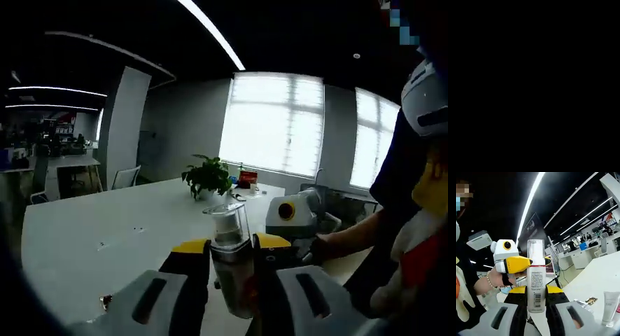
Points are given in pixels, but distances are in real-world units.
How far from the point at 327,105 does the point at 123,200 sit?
9.793 ft

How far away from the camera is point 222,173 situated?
1145 millimetres

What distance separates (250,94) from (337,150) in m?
1.85

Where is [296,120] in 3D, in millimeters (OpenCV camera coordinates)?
(1174, -824, 2272)

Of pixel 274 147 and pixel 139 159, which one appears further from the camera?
pixel 139 159

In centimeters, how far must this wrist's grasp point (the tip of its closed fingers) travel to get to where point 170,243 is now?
56.4

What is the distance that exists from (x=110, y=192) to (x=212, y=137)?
2.17 metres

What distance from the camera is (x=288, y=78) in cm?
223.0

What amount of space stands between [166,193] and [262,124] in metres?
2.01

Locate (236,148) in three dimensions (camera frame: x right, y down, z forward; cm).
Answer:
(17.1, -36.3, 270.1)

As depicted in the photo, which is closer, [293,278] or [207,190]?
[293,278]

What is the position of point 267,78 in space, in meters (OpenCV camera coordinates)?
(0.747, -1.686, 2.373)

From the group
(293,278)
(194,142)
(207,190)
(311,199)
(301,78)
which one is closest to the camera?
(293,278)

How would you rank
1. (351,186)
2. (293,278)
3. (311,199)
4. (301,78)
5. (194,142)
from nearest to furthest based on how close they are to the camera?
(293,278) < (311,199) < (351,186) < (301,78) < (194,142)

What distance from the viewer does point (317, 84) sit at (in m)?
2.03

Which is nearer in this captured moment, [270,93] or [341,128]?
[341,128]

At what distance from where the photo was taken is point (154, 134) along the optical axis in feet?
10.74

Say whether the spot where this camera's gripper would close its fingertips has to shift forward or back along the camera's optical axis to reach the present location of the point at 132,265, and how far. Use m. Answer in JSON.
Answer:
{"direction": "forward", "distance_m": 0.227}

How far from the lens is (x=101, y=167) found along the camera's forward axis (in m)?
2.21

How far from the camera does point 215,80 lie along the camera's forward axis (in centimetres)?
271.2

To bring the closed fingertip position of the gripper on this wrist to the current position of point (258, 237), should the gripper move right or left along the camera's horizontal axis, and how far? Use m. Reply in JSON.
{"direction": "right", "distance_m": 0.026}

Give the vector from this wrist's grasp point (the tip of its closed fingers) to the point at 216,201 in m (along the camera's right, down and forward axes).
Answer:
(-0.085, 0.218, 1.046)

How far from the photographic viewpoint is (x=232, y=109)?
8.763ft

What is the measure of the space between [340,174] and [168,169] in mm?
3475

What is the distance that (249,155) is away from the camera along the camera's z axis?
8.626 ft

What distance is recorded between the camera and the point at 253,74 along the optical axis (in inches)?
96.17

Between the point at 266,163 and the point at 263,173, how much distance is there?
0.19 meters
